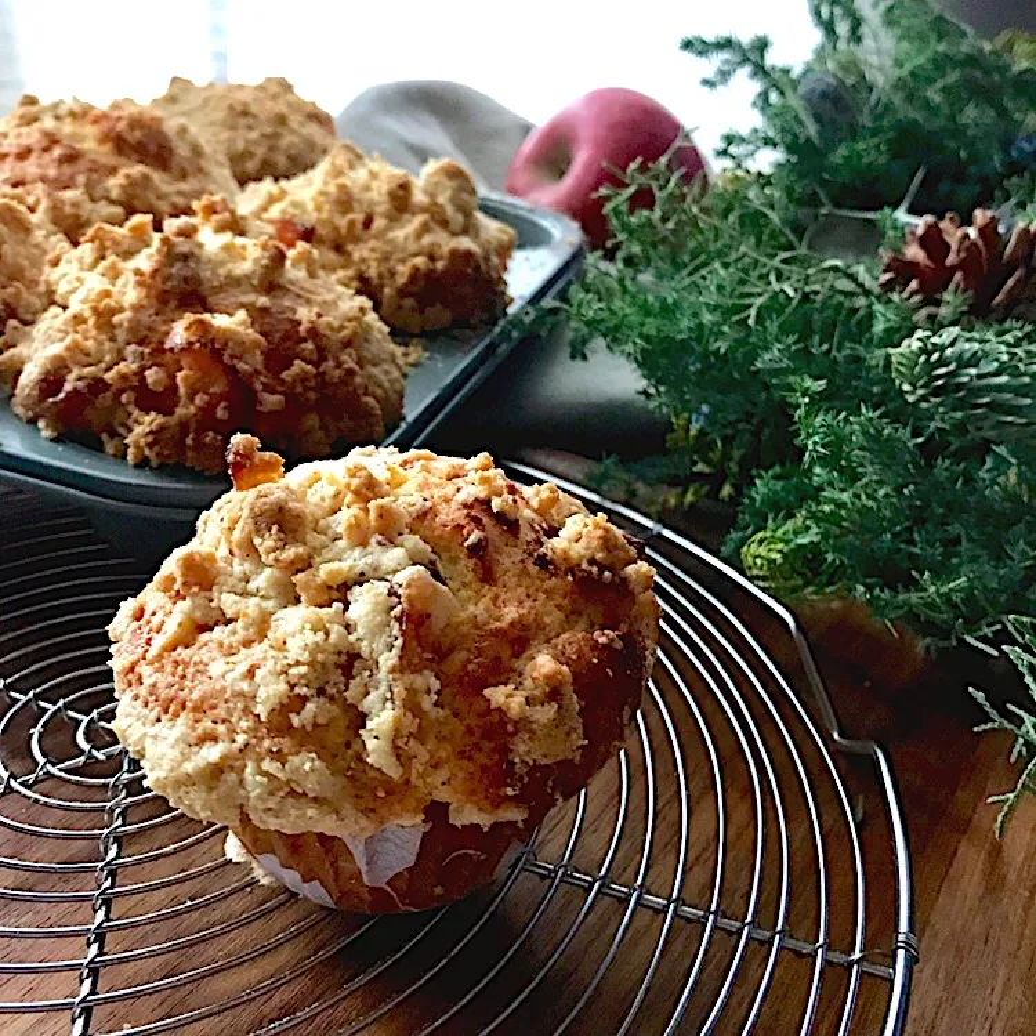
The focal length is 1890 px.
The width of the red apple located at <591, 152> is 8 centimeters.
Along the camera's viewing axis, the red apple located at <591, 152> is 77 centimeters out.
